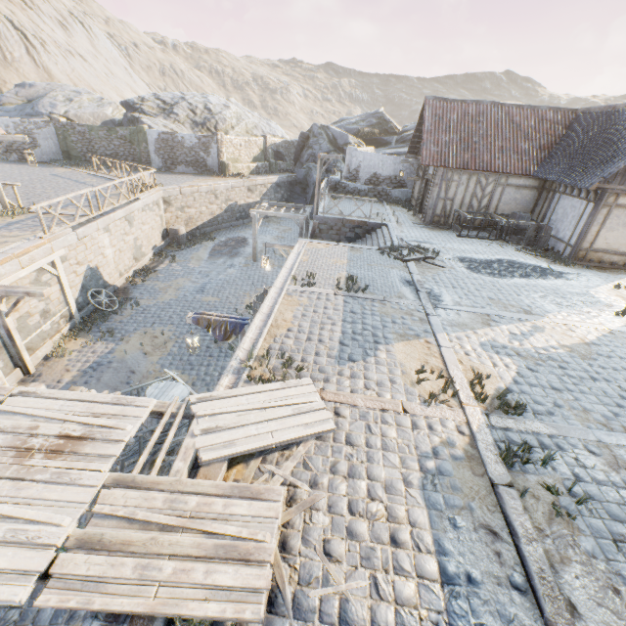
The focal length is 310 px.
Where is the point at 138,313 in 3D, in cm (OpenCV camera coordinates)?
(-740, 2, 1327)

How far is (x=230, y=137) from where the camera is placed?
87.5 ft

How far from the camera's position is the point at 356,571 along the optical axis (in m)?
3.31

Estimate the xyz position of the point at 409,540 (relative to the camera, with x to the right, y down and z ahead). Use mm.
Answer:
(1112, 2624, 3611)

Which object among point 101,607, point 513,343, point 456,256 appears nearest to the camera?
point 101,607

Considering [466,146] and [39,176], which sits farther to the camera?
[39,176]

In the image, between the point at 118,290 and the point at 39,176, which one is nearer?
the point at 118,290

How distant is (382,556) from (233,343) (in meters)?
5.86

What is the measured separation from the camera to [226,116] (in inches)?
1307

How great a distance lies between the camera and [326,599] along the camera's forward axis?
3.10 m

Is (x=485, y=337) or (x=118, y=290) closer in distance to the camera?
(x=485, y=337)

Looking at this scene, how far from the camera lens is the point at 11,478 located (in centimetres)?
359

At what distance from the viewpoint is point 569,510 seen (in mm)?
4070

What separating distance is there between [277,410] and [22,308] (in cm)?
979

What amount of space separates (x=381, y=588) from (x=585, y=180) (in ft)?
49.9

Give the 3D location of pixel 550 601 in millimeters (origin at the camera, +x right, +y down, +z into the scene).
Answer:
(2410, 2926, 3180)

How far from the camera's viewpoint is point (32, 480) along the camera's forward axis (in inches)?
141

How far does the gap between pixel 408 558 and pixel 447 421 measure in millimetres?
2309

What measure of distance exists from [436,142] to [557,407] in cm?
1479

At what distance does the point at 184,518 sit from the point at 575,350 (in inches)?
343

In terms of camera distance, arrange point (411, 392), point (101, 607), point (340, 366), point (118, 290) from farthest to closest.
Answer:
1. point (118, 290)
2. point (340, 366)
3. point (411, 392)
4. point (101, 607)

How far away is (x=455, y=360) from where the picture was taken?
21.6ft

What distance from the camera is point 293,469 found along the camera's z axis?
424 centimetres
